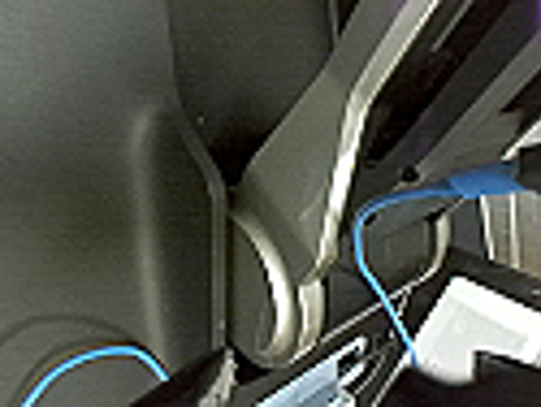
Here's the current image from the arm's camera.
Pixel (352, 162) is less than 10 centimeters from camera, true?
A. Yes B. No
B
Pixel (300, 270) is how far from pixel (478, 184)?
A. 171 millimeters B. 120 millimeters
B
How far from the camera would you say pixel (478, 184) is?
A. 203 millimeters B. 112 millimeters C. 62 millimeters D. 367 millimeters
B
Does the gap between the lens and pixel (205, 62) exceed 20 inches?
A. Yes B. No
B
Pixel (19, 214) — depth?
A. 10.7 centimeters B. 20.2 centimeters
B
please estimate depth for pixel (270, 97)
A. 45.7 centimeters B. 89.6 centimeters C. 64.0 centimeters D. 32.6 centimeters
D
